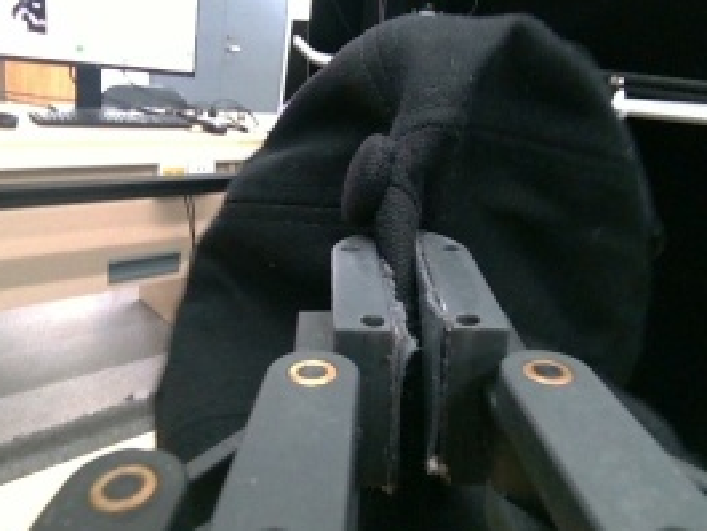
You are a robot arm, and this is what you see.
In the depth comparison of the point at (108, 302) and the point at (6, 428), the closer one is the point at (6, 428).
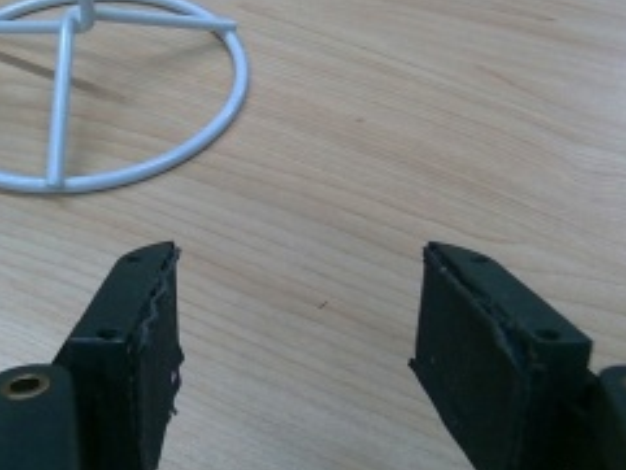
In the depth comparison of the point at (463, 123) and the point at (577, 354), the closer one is the point at (577, 354).
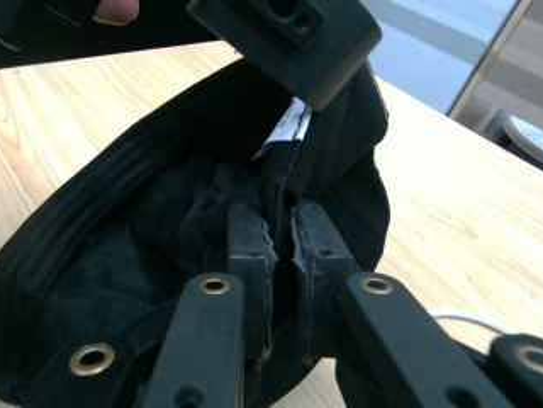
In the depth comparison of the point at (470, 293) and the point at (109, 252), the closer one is the point at (109, 252).
